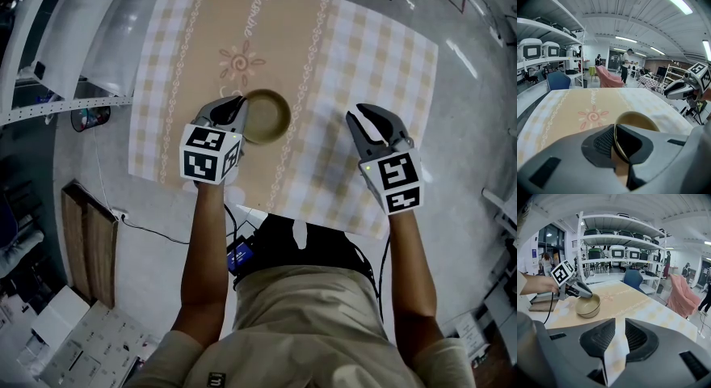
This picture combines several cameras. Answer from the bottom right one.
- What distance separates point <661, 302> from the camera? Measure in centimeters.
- 135.3 cm
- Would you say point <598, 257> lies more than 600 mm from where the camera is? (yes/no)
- yes
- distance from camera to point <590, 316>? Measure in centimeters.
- 23.0 cm
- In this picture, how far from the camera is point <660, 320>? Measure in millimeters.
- 188 mm
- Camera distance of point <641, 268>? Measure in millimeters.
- 2099 mm
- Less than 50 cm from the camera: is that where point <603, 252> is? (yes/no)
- no
